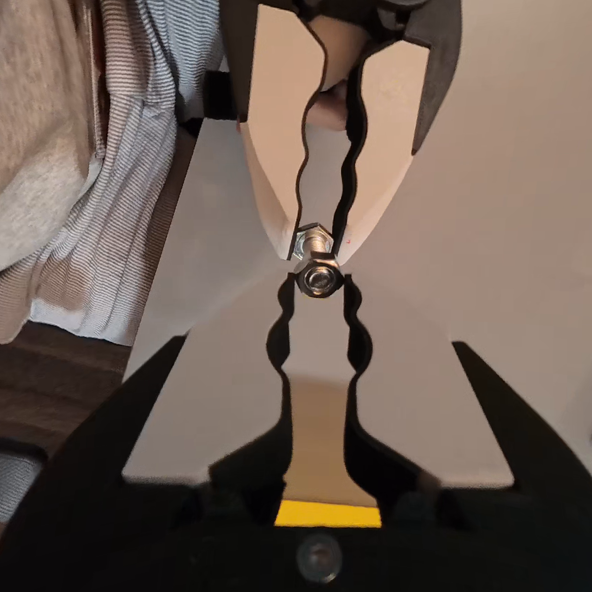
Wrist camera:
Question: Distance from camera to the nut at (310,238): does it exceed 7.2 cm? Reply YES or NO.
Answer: YES

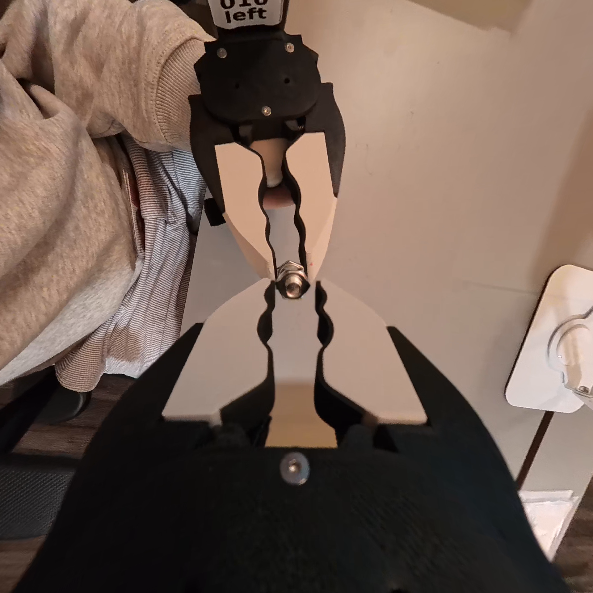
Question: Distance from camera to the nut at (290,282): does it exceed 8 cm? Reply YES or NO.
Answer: YES

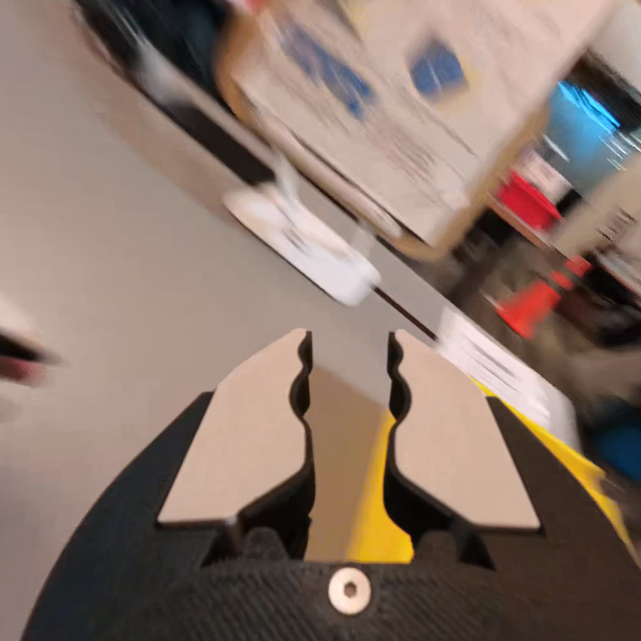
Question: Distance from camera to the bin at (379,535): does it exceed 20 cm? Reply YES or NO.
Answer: YES

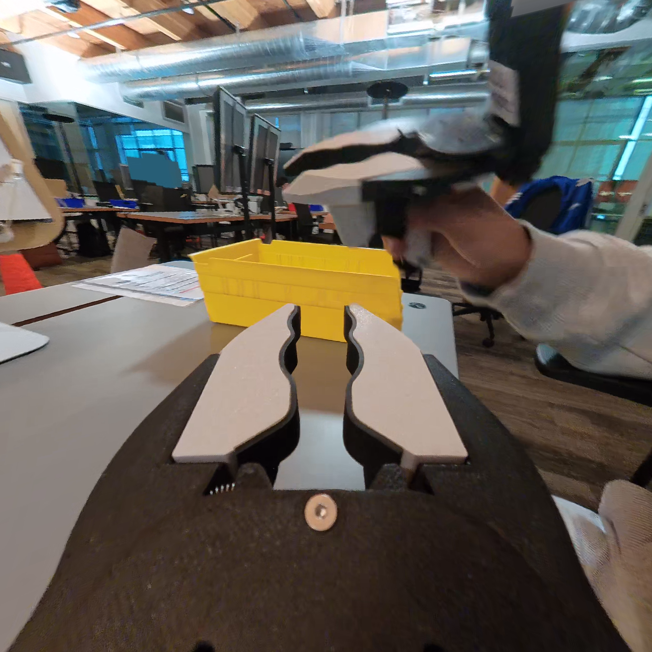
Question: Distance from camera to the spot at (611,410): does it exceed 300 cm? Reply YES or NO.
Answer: NO

